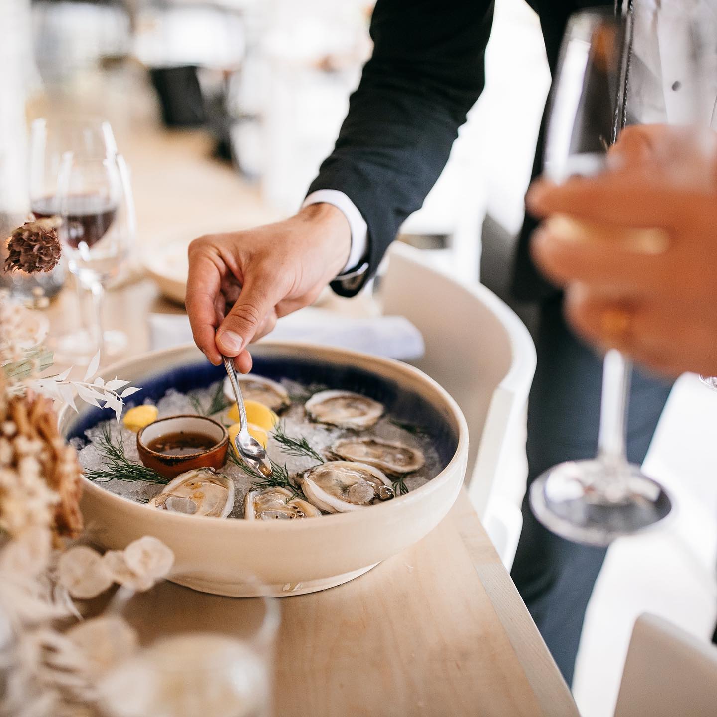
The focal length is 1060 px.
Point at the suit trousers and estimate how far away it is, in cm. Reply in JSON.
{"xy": [557, 442], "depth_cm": 138.3}
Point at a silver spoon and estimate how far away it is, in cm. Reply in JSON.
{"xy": [243, 435], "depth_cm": 87.3}
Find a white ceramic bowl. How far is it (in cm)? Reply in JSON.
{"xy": [287, 539], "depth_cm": 72.3}
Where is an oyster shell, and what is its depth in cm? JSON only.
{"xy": [345, 486], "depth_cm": 81.4}
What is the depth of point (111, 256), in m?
1.154
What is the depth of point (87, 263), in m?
1.141
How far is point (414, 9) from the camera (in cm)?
124.7
